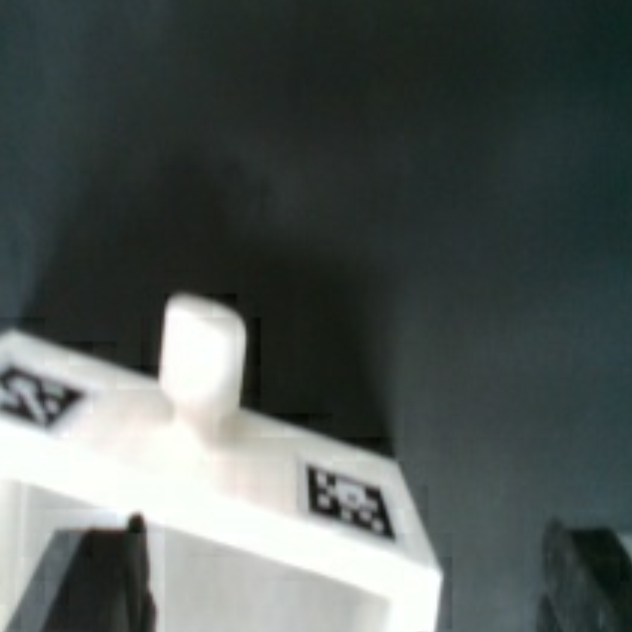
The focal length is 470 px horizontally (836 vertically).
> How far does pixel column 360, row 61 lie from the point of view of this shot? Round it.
13 centimeters
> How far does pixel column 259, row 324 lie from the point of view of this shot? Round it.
13 centimeters
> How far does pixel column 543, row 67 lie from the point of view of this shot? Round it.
13 centimeters
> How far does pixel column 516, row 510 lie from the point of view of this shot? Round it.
14 centimeters
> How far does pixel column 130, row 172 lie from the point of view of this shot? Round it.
13 centimeters
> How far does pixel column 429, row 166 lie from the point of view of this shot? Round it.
13 centimeters
